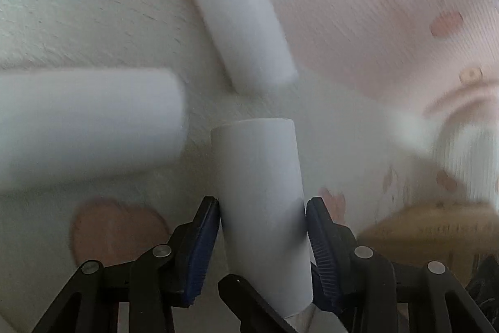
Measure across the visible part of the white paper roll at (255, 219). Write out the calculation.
Actual span: about 3.9 cm
Edges: (222, 224), (304, 214)
Span in the image = sqrt((304 - 222)^2 + (224 - 214)^2) = 83 px
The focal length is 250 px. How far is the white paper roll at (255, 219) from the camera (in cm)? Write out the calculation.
Distance from the camera = focal length * actual span / span in the image = 250 * 3.9 / 83 = 11.7 cm
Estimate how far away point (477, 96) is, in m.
0.419
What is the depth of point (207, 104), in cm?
14.8
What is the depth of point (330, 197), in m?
0.237
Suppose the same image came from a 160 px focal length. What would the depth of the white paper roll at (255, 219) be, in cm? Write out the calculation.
Distance from the camera = focal length * actual span / span in the image = 160 * 3.9 / 83 = 7.5 cm
